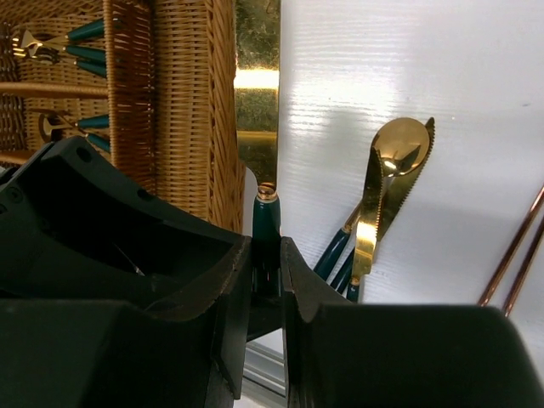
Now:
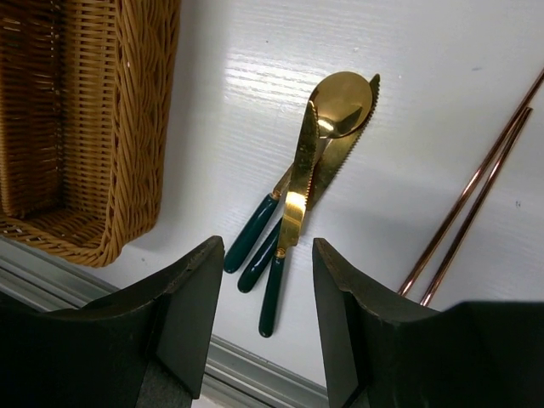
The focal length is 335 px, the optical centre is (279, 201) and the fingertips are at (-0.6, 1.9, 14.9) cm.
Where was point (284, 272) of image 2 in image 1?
[359, 298]
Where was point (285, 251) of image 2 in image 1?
[359, 279]
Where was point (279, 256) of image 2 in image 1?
[354, 283]
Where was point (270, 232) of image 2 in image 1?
[344, 262]
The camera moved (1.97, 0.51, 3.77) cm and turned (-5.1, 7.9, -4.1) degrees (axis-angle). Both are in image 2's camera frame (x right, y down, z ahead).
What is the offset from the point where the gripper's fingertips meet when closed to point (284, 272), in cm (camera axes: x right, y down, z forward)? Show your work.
Same point in image 1: (359, 298)
Lens distortion: small
Without the rotation = (359, 298) rotated by (5.1, -7.9, 4.1) degrees = (305, 268)
Parallax in x = 305 - 284 = 21 px
Pixels from centre = 305 - 279 = 26 px
Depth = (focal length · move right - pixels from centre · move ahead) / parallax = (335 · 1.97 - 26 · 3.77) / 21 = (659.95 - 98.02) / 21 = 561.93 / 21 = 26.8 cm
Right of the camera = (x - centre x) · depth / focal length = (284 - 279) · 26.8 / 335 = 0.4 cm
Down from the camera = (y - centre y) · depth / focal length = (272 - 201) · 26.8 / 335 = 5.7 cm
From the fingertips = (right, down, depth) - fingertips = (0.4, 5.7, 26.8) - (-0.6, 1.9, 14.9) = (1.0, 3.8, 11.9) cm
Between the fingers? no
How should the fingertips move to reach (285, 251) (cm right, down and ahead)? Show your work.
Same point in image 1: (359, 279)
Lens distortion: small
Without the rotation = (359, 279) rotated by (5.1, -7.9, 4.1) degrees = (306, 250)
Parallax in x = 306 - 285 = 21 px
Pixels from centre = 306 - 279 = 27 px
Depth = (focal length · move right - pixels from centre · move ahead) / parallax = (335 · 1.97 - 27 · 3.77) / 21 = (659.95 - 101.79) / 21 = 558.16 / 21 = 26.6 cm
Right of the camera = (x - centre x) · depth / focal length = (285 - 279) · 26.6 / 335 = 0.5 cm
Down from the camera = (y - centre y) · depth / focal length = (251 - 201) · 26.6 / 335 = 4.0 cm
From the fingertips = (right, down, depth) - fingertips = (0.5, 4.0, 26.6) - (-0.6, 1.9, 14.9) = (1.1, 2.1, 11.7) cm
Between the fingers? no
